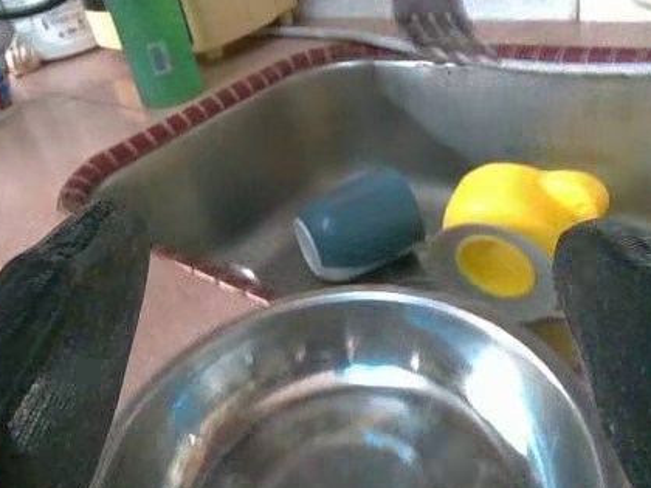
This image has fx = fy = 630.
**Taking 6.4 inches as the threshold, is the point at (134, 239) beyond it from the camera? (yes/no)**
no

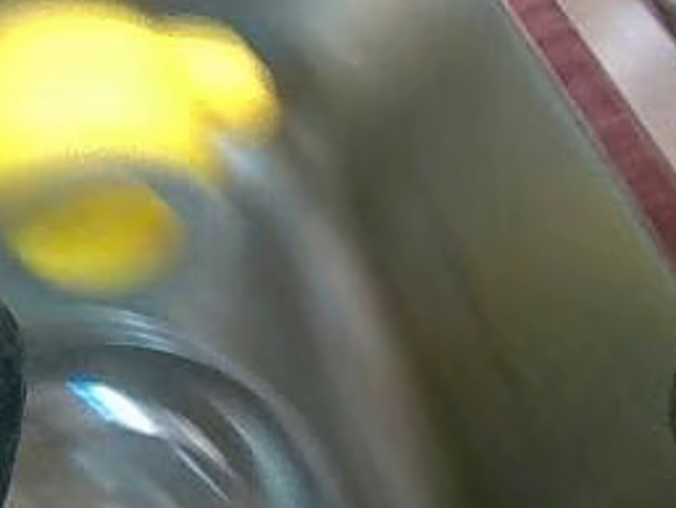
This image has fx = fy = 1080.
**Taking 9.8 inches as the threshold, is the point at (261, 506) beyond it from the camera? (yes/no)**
yes

